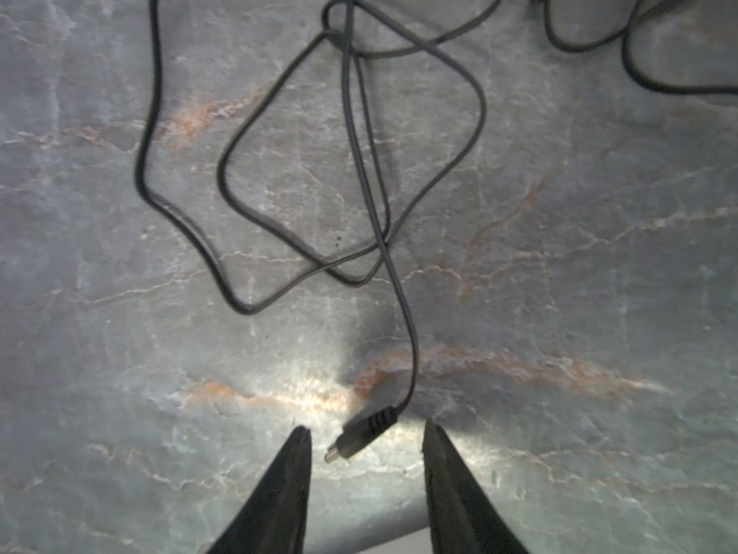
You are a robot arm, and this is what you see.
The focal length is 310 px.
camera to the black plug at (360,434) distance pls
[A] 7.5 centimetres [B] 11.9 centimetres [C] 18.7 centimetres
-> [B] 11.9 centimetres
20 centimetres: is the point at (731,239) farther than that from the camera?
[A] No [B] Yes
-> [A] No
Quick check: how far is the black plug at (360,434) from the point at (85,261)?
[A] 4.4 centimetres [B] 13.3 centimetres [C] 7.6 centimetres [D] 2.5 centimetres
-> [B] 13.3 centimetres
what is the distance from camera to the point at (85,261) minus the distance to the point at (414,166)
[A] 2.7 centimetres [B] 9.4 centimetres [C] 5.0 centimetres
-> [A] 2.7 centimetres
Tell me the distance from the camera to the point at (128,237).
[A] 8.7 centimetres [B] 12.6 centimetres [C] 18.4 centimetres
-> [B] 12.6 centimetres
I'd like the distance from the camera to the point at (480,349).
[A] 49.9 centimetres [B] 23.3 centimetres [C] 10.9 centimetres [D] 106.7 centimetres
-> [C] 10.9 centimetres
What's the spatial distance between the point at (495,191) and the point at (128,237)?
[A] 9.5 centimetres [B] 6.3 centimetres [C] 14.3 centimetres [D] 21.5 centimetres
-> [C] 14.3 centimetres
